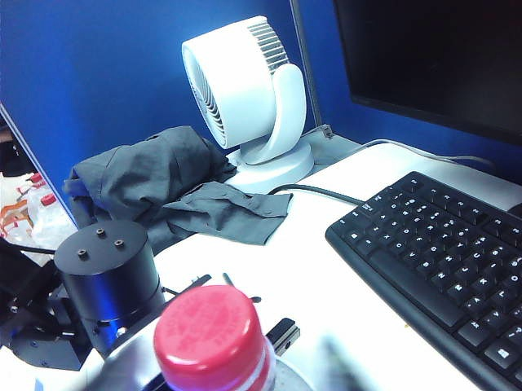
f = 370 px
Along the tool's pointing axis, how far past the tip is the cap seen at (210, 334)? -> 0.009 m
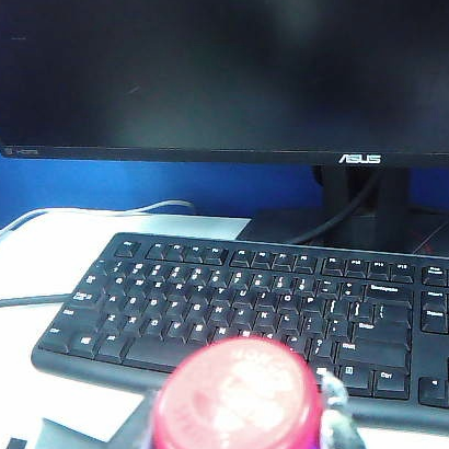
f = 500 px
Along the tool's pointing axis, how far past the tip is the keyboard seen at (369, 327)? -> 0.208 m
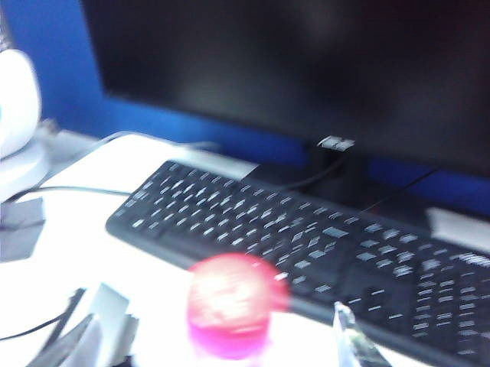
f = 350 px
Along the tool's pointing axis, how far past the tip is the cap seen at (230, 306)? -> 0.010 m
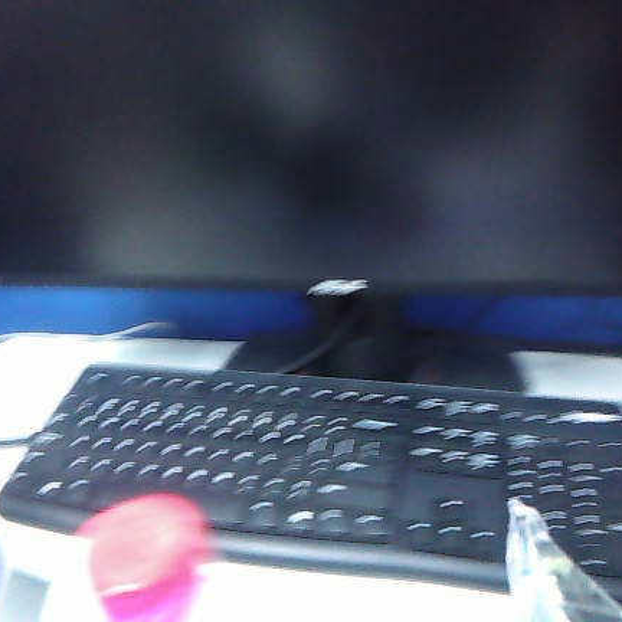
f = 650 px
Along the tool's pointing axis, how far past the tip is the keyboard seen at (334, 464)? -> 0.259 m
